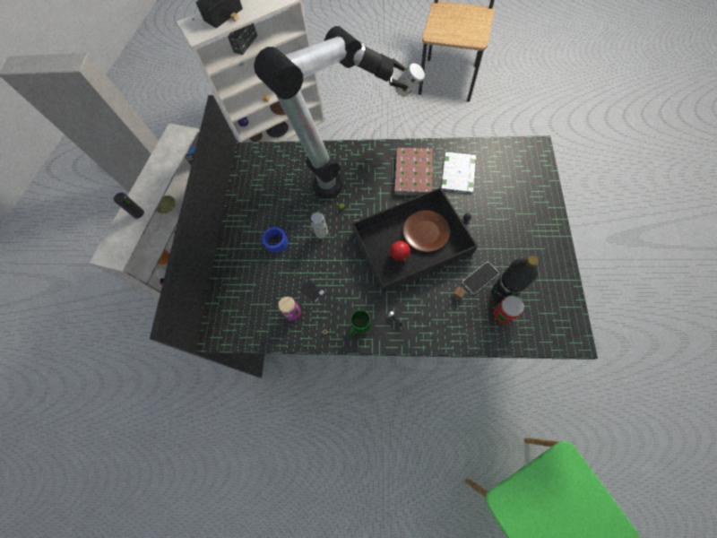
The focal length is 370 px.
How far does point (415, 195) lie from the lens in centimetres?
161.3

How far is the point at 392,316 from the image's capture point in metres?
1.396

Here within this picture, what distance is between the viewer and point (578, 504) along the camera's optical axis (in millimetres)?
1462

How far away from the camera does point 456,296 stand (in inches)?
55.61

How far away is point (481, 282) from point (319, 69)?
95.3cm

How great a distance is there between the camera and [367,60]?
137.0 cm

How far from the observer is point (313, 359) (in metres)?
2.198

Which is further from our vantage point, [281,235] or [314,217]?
[281,235]

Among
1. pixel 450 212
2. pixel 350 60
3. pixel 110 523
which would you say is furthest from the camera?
pixel 110 523

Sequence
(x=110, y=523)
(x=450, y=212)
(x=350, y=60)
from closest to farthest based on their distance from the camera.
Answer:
1. (x=350, y=60)
2. (x=450, y=212)
3. (x=110, y=523)

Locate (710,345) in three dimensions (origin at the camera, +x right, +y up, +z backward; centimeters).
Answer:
(198.0, -43.1, -208.9)

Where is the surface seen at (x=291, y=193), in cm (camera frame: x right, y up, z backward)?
(-29.8, 33.8, -165.8)

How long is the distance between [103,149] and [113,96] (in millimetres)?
430

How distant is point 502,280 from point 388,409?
1122 mm

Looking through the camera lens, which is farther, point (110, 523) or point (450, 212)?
point (110, 523)

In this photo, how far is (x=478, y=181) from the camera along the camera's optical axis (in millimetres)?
1621

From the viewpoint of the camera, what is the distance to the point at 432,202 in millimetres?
1592

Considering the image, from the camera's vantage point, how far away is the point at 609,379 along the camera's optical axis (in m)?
2.054

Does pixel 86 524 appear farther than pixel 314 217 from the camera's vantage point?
Yes

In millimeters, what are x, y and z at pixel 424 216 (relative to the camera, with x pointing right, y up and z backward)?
(276, 220, -1556)

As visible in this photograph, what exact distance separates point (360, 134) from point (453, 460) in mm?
2252

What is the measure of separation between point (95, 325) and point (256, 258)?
1.549 metres

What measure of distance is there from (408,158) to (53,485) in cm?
254.9
